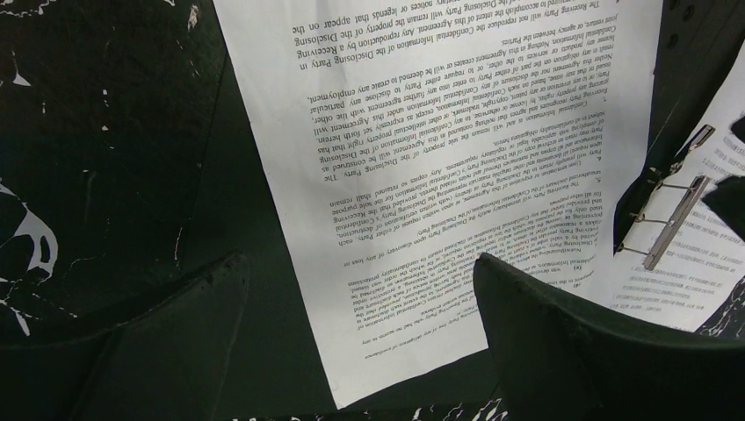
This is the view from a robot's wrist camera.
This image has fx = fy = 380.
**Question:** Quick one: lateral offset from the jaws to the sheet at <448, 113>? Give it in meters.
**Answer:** Right: 0.041 m.

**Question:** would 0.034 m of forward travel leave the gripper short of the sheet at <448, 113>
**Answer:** Yes.

